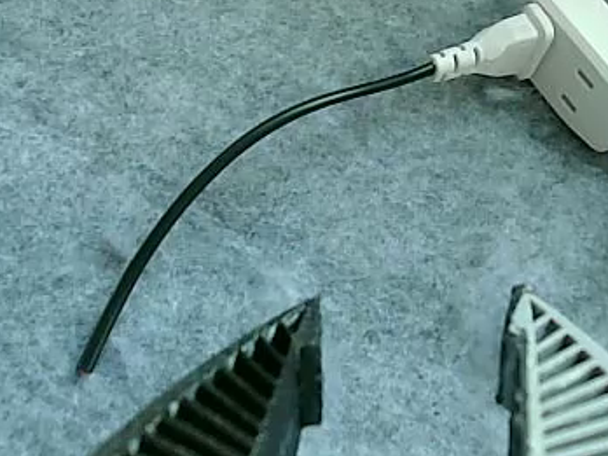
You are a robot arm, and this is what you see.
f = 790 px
estimated depth of pixel (x=49, y=41)	9.0 in
depth to pixel (x=182, y=437)	4.0 in
sensor-to-pixel (x=311, y=130) distance	9.0 in
pixel (x=222, y=252) depth (from camera)	8.0 in
the white plug at (x=593, y=62) camera range	8.6 in
distance camera to pixel (x=96, y=74)	8.9 in
